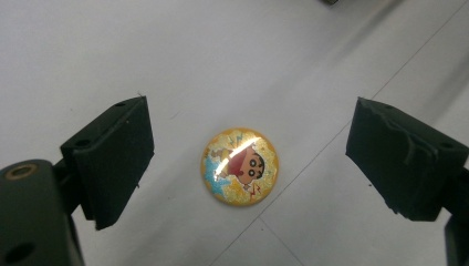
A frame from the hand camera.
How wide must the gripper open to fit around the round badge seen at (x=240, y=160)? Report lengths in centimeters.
Close to 4.3 cm.
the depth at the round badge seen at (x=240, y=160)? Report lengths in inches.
Approximately 5.3 in.
